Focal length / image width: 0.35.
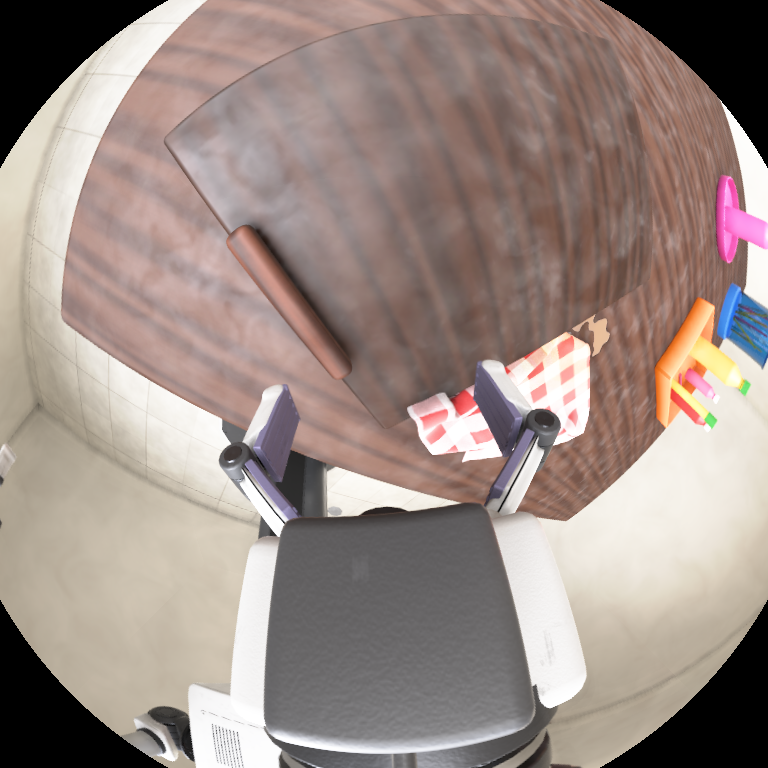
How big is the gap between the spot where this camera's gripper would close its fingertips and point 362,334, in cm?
7.4

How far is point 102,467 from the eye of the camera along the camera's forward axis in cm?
108.2

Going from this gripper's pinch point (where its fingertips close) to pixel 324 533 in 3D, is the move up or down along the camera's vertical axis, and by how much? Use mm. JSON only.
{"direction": "down", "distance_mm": 17}

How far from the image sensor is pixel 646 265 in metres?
0.196

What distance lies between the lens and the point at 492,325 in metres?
0.214

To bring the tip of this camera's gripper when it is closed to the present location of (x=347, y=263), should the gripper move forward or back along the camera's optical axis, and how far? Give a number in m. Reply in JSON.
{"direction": "forward", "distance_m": 0.023}

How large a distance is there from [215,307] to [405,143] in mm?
190

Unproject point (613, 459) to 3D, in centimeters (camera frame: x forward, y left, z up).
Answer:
(51.6, -63.1, -20.7)

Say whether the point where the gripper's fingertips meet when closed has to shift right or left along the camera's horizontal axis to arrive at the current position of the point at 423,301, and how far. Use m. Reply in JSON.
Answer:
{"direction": "right", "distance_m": 0.029}

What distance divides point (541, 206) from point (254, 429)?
0.243 metres

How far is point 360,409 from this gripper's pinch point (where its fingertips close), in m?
0.139

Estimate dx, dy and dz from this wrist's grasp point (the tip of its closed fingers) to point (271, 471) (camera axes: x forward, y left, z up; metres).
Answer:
(-0.033, 0.048, -0.034)

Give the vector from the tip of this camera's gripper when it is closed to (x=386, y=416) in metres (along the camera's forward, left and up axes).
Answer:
(0.122, -0.003, -0.028)

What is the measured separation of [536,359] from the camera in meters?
0.256

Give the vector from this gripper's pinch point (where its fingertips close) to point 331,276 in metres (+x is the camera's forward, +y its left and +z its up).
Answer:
(0.027, 0.034, 0.074)

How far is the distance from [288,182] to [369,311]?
0.105 m

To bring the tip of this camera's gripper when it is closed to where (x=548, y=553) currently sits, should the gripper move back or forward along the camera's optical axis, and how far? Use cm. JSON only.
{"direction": "back", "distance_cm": 9.6}

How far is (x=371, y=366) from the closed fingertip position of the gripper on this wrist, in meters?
0.083

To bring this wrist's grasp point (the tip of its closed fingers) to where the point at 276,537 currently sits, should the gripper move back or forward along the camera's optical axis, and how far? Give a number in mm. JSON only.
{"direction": "back", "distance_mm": 83}

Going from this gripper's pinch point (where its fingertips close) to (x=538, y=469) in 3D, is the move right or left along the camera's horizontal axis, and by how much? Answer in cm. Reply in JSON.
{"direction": "right", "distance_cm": 6.6}
